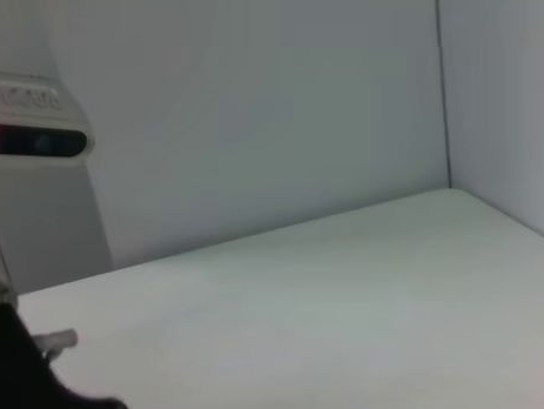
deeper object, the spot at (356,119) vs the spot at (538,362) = The spot at (356,119)
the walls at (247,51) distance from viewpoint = 71.7 centimeters
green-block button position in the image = Can't see any green-block button
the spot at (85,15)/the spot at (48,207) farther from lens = The spot at (48,207)
